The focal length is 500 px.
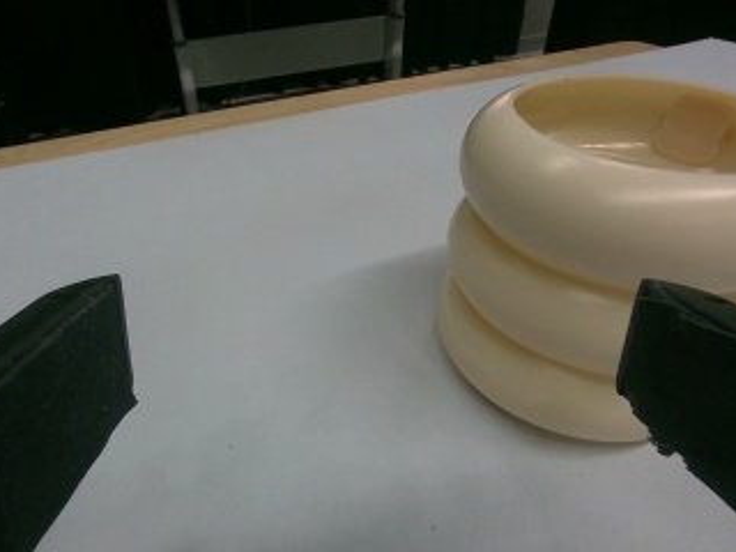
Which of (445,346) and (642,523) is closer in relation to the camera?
(642,523)

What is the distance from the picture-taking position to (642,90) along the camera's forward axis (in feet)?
0.61

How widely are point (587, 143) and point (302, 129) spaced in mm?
248

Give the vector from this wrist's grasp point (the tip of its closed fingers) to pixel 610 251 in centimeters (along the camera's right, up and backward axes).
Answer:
(6.2, 1.4, -2.0)

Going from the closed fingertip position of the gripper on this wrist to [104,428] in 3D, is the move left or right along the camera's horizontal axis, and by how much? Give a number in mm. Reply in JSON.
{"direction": "left", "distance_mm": 42}

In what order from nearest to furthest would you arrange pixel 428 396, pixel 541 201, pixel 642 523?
pixel 541 201 < pixel 642 523 < pixel 428 396

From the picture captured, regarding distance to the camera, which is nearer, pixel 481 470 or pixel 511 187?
pixel 511 187

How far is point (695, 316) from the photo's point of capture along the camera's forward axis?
8.0 cm

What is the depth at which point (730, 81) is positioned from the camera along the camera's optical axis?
48.7 centimetres

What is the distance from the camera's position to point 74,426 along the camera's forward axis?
6.9cm

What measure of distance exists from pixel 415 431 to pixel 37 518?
138mm

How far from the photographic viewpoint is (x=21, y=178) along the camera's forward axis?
0.33m

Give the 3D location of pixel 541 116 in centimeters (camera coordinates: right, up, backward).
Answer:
(6.3, 5.8, -18.7)

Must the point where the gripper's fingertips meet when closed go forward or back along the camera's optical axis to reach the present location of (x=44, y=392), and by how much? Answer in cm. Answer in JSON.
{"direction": "back", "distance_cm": 5.1}

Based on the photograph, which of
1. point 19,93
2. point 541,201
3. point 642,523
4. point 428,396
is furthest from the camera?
point 19,93

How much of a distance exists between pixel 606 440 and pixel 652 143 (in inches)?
4.34

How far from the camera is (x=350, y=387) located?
198mm

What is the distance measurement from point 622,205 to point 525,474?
9.5 cm

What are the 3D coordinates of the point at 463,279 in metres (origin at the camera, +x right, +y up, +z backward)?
(0.033, -0.001, -0.178)

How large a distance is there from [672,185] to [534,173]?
32mm

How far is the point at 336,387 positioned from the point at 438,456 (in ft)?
0.15

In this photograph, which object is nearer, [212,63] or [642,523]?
[642,523]

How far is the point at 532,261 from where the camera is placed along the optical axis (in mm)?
155

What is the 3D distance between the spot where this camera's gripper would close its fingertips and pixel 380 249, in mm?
158

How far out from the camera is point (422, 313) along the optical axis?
0.23 metres

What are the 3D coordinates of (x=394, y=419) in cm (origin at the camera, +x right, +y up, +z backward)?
(0.9, -5.4, -18.7)

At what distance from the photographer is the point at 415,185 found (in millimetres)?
327
